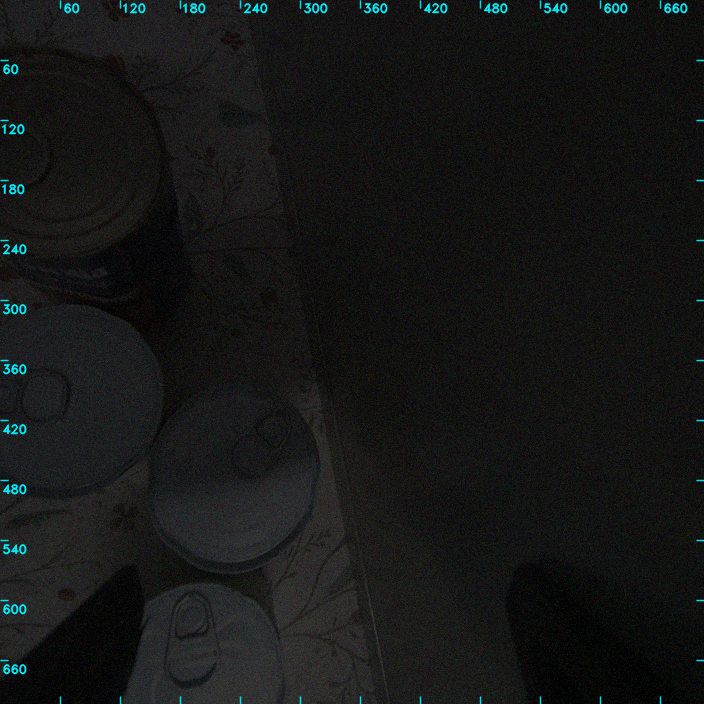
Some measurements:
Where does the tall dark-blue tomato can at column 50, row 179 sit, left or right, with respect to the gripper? Left
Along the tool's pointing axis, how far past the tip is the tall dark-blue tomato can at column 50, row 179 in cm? 8.6 centimeters
